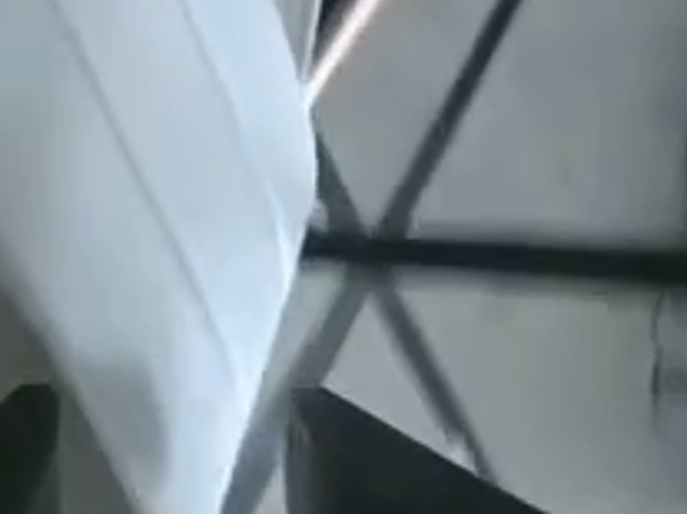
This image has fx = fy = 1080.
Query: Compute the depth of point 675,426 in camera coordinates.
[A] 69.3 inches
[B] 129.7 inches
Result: [B] 129.7 inches
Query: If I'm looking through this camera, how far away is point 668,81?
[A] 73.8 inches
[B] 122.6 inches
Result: [B] 122.6 inches
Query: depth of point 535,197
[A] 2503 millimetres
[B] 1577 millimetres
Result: [A] 2503 millimetres
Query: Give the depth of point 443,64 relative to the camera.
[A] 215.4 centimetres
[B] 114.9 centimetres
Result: [A] 215.4 centimetres
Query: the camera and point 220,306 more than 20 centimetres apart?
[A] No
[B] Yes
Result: [A] No
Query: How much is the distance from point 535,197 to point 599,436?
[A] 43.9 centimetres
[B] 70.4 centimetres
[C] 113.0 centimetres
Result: [B] 70.4 centimetres
